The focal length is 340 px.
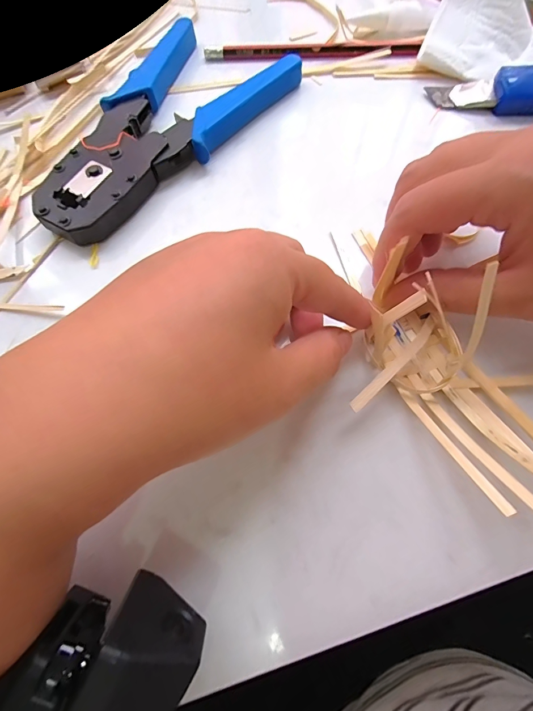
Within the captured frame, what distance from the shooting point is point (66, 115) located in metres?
0.24

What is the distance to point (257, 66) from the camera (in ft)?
0.83

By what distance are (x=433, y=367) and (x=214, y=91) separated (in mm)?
247

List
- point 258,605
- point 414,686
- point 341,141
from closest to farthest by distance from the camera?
1. point 258,605
2. point 341,141
3. point 414,686

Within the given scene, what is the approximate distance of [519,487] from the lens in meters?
0.13

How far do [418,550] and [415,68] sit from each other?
1.015 feet

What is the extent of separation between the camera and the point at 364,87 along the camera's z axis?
0.25 meters

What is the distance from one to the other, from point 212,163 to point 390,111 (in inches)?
5.15

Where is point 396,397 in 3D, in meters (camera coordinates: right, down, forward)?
(0.062, 0.020, 0.165)

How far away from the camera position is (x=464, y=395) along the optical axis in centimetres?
16.3

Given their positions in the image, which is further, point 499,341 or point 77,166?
point 77,166

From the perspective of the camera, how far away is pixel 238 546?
0.488 feet

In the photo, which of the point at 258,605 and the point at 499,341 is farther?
the point at 499,341

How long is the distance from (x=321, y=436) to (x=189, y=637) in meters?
0.09

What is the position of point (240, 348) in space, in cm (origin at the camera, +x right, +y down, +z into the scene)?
(-0.7, -0.2, 9.3)

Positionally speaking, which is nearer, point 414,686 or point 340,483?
point 340,483

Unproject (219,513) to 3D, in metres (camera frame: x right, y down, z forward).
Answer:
(-0.021, 0.070, 0.153)

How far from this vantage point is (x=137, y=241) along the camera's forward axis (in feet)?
0.68

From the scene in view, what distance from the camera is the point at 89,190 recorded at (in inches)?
7.79

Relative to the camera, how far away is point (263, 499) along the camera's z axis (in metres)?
0.15

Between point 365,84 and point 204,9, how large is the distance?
155 millimetres

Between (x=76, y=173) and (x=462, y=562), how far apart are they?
27.9 centimetres

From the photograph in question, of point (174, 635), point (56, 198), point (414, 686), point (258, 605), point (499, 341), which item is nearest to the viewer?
point (174, 635)
